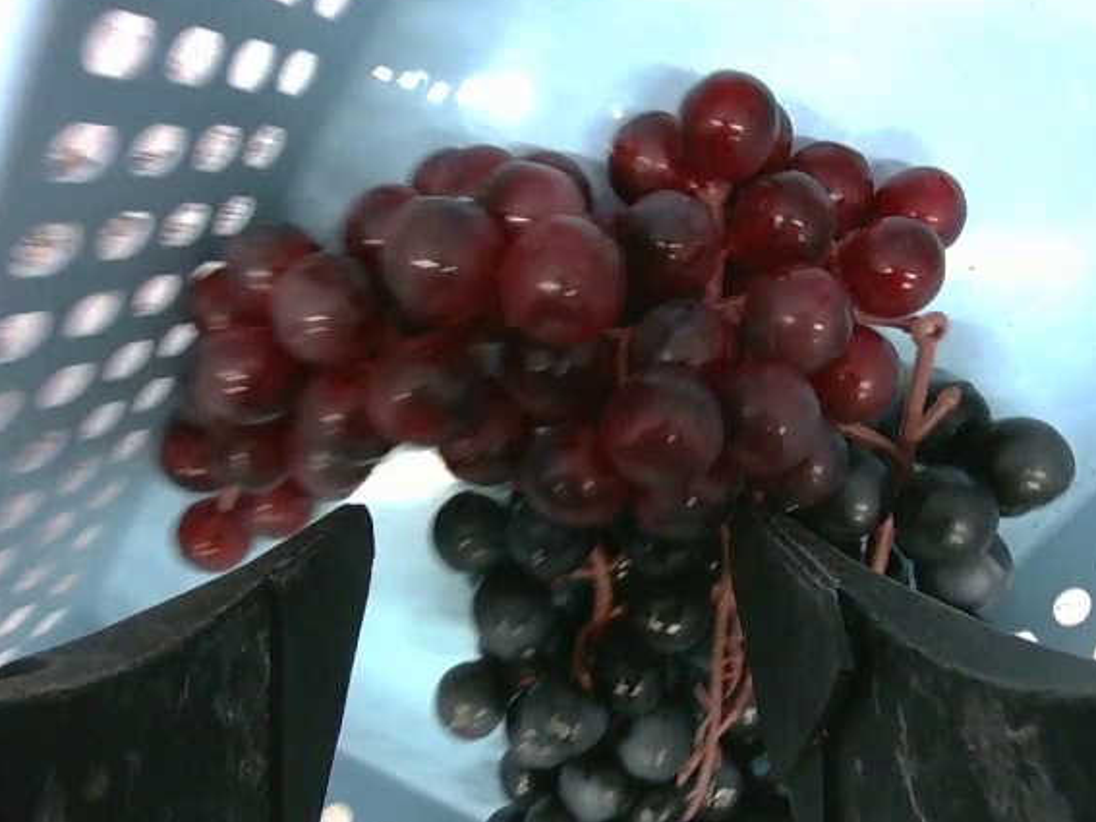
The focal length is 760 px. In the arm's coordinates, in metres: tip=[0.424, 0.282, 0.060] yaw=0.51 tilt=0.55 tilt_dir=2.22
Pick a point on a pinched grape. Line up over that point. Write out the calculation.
Pinched grape: pixel (563, 273)
Where the gripper would land: (551, 513)
Error right in the image ≈ 0.005 m
Error up in the image ≈ 0.052 m
Image right, in the arm's axes = (cos(yaw), sin(yaw)) = (cos(0.51), sin(0.51)) = (0.873, 0.488)
Image up, in the arm's axes = (-sin(yaw), cos(yaw)) = (-0.488, 0.873)
Move = error right × image right + error up × image up = 0.005 × (0.873, 0.488) + 0.052 × (-0.488, 0.873) = (-0.021, 0.048) m
Goal = tip + move = (0.424, 0.282) + (-0.021, 0.048) = (0.403, 0.330) m
Distance to move = √((-0.021)² + 0.048²) = 0.052 m
Lined up already (within 0.02 m)? 0.052 ≥ 0.02, so no
